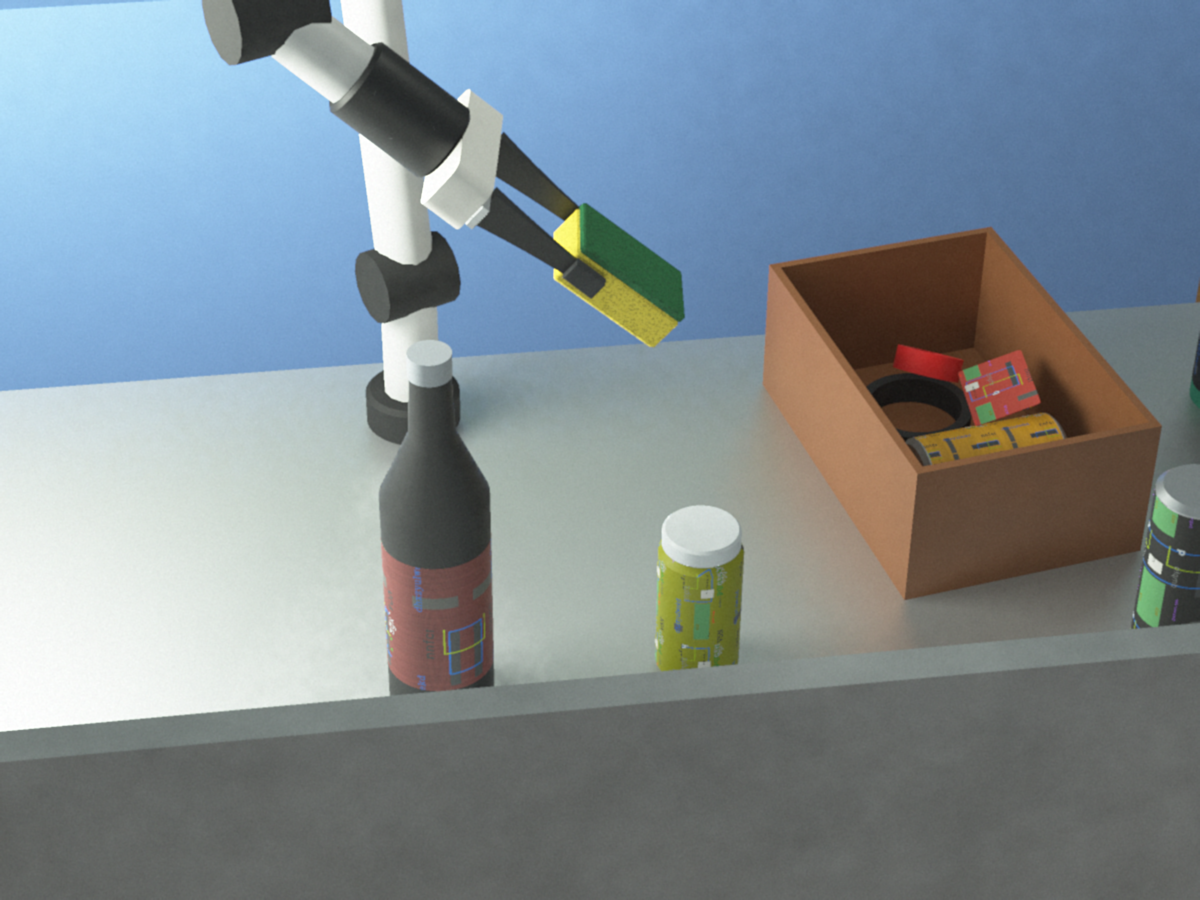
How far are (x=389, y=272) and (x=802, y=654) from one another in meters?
0.442

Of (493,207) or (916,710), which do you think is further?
(493,207)

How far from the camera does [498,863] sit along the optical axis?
1.168m

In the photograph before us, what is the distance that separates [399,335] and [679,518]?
1.140 ft

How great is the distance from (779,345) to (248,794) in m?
1.055

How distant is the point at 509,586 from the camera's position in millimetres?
1942

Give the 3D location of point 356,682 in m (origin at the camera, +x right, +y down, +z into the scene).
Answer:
(-0.177, 0.169, 1.852)

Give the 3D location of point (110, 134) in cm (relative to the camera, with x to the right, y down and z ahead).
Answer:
(-46.0, -29.6, 239.1)

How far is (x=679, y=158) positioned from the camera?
2495 millimetres

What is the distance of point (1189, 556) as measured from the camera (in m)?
1.528

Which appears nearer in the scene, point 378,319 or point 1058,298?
point 378,319

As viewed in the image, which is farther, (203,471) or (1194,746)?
(203,471)

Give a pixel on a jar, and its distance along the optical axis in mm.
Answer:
[699,589], 1790 mm

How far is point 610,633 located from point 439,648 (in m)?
0.181

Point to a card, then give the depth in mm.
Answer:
(998,388), 2033 mm

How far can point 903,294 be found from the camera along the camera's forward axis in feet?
7.035

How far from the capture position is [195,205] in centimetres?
244.9

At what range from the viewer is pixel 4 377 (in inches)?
99.71

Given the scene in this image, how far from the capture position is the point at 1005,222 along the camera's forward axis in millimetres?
2595
